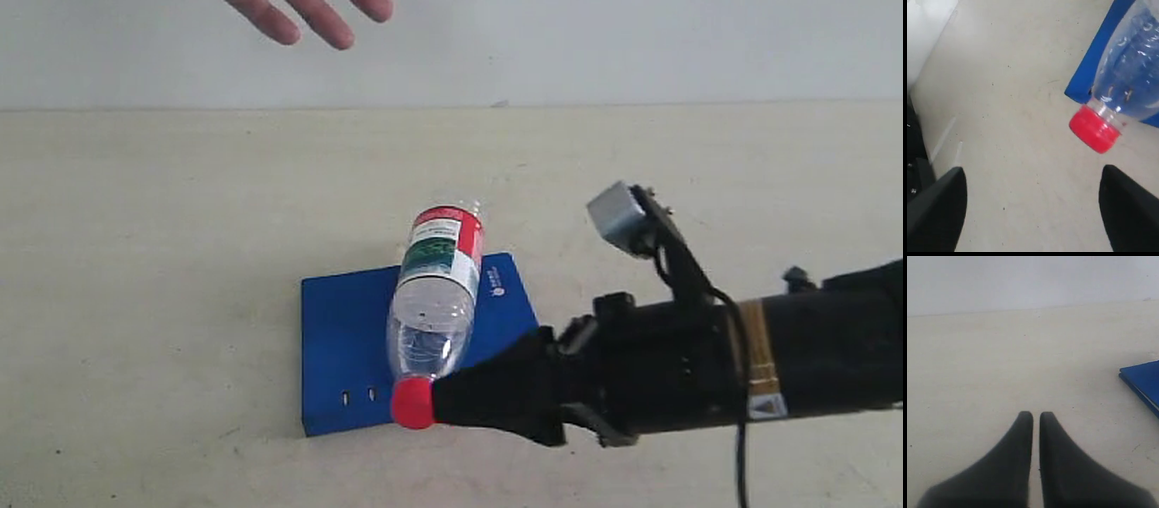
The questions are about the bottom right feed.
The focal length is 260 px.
How far does the spot at column 948, row 290 lie from the point of view of this shot (centimetres)?
Around 64.3 cm
What's farther from the viewpoint: the spot at column 1061, row 419 or the spot at column 962, row 299?
The spot at column 962, row 299
I'm trying to figure out if the spot at column 961, row 414 or the spot at column 1047, row 266 is closer to the camera. Which?
The spot at column 961, row 414
What's the distance to the spot at column 1043, row 302 from the camera position (centimetres)?
Around 68.2 cm
What is the distance between the camera and the spot at column 915, row 336 (centimetres)?
Around 58.9 cm
